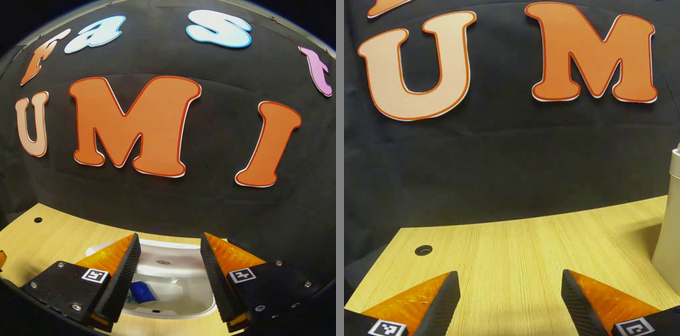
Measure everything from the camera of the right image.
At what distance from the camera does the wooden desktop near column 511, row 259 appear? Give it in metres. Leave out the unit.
0.530
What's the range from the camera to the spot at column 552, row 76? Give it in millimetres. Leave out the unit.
521
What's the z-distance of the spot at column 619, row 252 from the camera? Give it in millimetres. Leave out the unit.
494
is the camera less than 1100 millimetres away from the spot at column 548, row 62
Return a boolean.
True
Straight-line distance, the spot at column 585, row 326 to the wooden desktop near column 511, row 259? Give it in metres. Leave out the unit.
0.484
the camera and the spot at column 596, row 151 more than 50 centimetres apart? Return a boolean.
True
